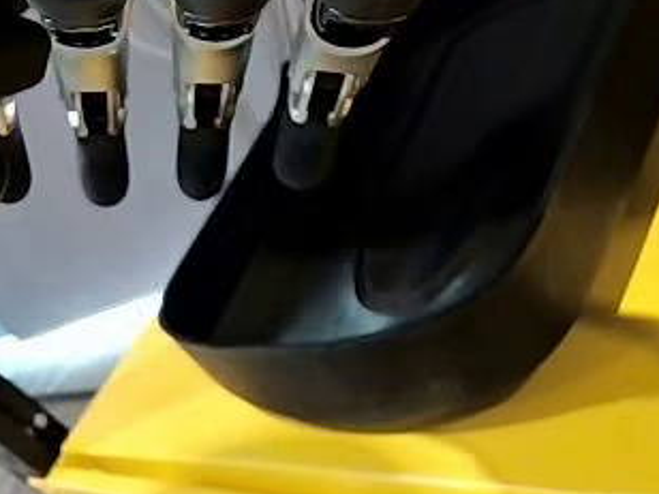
- What is the distance between the camera and the surface at <520, 298>? (Unit: cm) A rough figure will do. Number only.
= 17
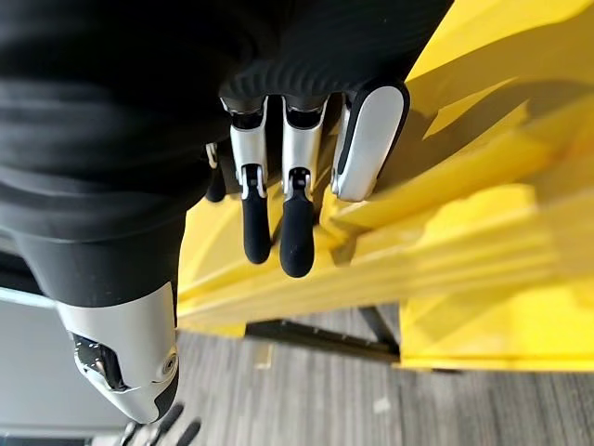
- What is the distance between the camera and the surface at <507, 301>? (Unit: cm) A rough figure will do. Number only.
= 37
